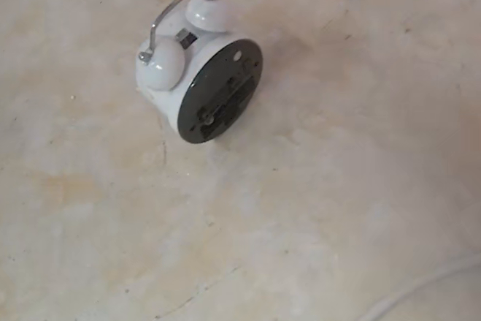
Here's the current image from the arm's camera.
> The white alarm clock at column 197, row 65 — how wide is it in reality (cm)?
~9.2 centimeters
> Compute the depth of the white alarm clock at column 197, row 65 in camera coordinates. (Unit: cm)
~31.3 centimeters
